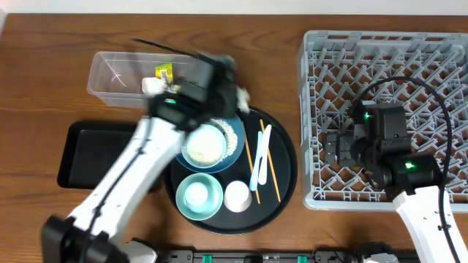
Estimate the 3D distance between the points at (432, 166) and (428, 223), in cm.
8.9
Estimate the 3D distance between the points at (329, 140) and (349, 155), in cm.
5.0
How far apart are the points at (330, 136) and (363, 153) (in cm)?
7.9
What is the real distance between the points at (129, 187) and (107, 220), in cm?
4.9
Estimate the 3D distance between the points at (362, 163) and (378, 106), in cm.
11.6
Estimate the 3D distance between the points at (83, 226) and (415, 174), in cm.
45.8
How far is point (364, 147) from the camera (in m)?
0.619
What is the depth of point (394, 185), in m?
0.498
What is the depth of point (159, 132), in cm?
48.5
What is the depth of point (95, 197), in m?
0.426
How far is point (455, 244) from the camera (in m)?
0.438
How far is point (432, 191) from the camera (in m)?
0.474
